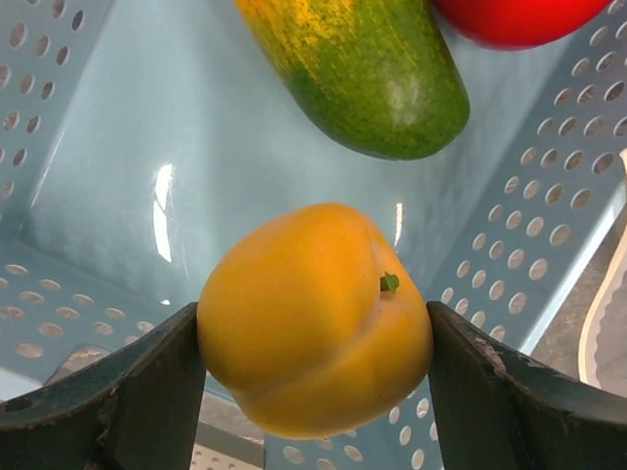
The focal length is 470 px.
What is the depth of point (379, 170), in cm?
22.9
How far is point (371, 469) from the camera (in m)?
0.196
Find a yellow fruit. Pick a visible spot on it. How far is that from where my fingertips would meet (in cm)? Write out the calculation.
Where the fingertips would meet: pixel (316, 311), depth ~ 14.9 cm
Yellow fruit: pixel (314, 350), depth ~ 10.7 cm
Ahead = object depth - fingertip depth = 10.7 - 14.9 = -4.2 cm
Right of the fingertips ~ 0.0 cm
Down from the fingertips ~ 0.4 cm
Straight-line distance = sqrt(ahead**2 + right**2 + down**2) = sqrt((-4.2)**2 + 0.0**2 + 0.4**2) = 4.2 cm
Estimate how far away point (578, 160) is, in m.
0.185
